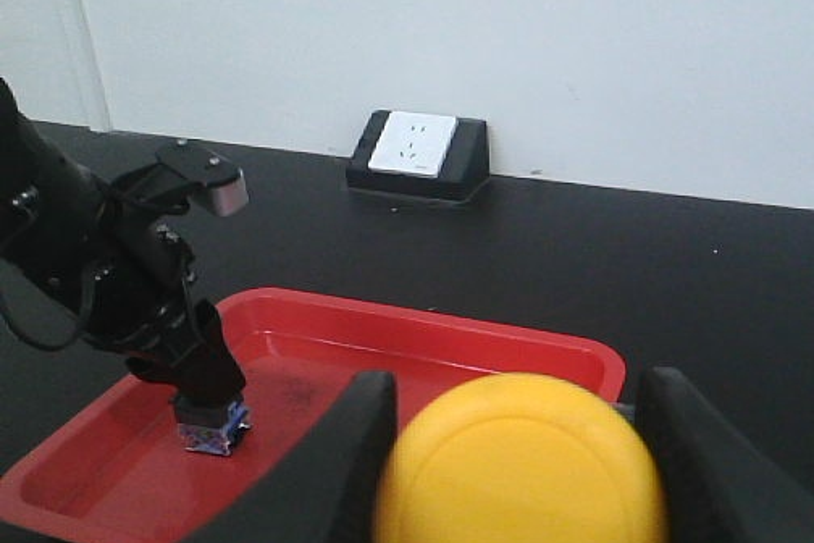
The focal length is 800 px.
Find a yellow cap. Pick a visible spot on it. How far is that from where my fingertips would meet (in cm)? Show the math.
Where the fingertips would meet: at (517, 429), depth ≈ 12.0 cm
Yellow cap: at (522, 522), depth ≈ 9.5 cm
Ahead = object depth - fingertip depth = 9.5 - 12.0 = -2.5 cm
Right of the fingertips ≈ 0.1 cm
Down from the fingertips ≈ 0.5 cm
Distance = √(ahead² + right² + down²) = √((-2.5)² + 0.1² + 0.5²) = 2.6 cm
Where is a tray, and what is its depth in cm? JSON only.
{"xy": [113, 485], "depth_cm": 50.6}
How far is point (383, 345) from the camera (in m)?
0.63
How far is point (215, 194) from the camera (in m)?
0.45
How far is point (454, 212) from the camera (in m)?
0.87
